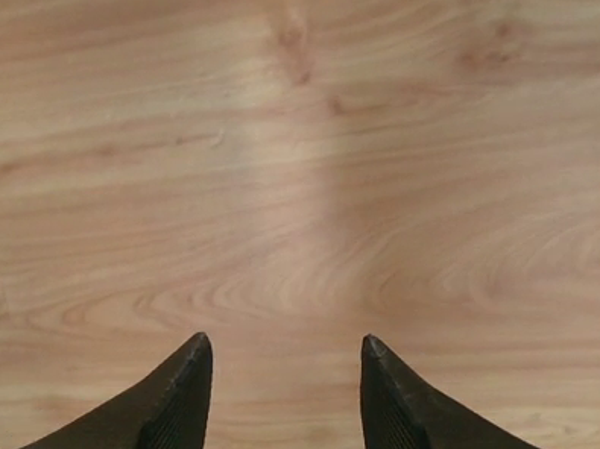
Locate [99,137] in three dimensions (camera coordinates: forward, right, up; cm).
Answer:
(29.3, -9.8, 4.3)

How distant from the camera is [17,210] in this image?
1.005 feet

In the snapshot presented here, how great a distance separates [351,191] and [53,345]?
18.5 cm

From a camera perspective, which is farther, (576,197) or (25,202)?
(25,202)

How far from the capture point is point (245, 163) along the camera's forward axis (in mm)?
288

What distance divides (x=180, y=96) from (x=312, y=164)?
70mm

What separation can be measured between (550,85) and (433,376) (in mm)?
150

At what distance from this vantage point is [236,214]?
29.4cm

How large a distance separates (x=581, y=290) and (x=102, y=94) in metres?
0.248

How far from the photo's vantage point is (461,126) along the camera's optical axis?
0.273 m

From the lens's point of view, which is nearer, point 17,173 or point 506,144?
point 506,144

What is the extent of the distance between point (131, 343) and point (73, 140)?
111 mm

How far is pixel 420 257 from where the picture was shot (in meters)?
0.289

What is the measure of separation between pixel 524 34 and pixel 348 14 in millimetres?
76

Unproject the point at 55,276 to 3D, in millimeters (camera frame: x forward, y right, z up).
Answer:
(313, -131, -28)

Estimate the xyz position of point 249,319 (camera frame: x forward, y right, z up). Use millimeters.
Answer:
(306, -26, -50)

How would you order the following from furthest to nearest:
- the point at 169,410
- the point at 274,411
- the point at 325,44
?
the point at 274,411, the point at 325,44, the point at 169,410

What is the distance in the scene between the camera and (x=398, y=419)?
0.093 m

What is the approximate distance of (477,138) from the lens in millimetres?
273

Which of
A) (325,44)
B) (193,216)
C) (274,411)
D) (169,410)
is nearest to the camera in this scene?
(169,410)

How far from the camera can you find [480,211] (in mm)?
281

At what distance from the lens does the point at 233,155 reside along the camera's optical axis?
0.288 m

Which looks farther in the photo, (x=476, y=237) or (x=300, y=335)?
(x=300, y=335)
